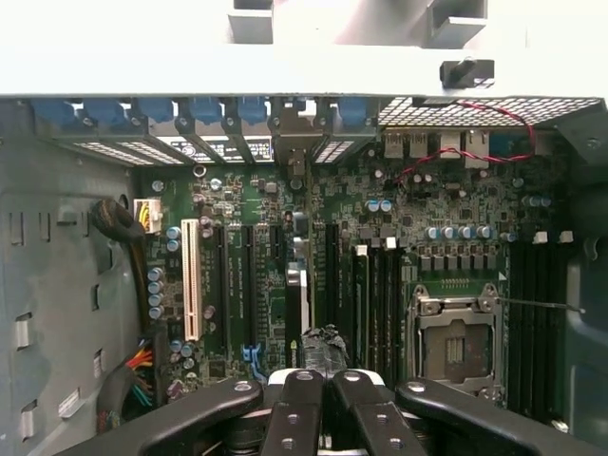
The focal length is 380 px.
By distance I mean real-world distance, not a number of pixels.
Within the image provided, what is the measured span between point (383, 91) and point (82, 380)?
0.205 metres

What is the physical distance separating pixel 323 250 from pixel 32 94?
196 mm

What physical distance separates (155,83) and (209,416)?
103 millimetres

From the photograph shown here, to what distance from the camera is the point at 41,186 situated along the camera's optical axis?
16.8cm

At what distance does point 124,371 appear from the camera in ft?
0.735

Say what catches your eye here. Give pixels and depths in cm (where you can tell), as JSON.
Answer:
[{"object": "gpu", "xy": [298, 284]}, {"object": "bare processor socket", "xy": [452, 347], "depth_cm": 28.7}]

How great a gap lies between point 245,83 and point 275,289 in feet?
0.590

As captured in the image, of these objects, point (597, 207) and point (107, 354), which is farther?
point (597, 207)

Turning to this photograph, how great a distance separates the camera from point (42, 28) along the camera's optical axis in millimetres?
273

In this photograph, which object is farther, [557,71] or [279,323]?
[279,323]

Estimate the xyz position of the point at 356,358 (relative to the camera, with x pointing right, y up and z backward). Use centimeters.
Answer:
(4.0, -9.5, -28.1)

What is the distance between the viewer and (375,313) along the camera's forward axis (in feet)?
0.924

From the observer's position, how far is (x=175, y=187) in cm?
27.1

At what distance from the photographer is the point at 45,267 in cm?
16.9

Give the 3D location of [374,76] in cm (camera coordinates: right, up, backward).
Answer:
(2.4, 5.3, -12.6)

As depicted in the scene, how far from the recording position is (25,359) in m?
0.155

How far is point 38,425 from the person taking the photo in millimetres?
162
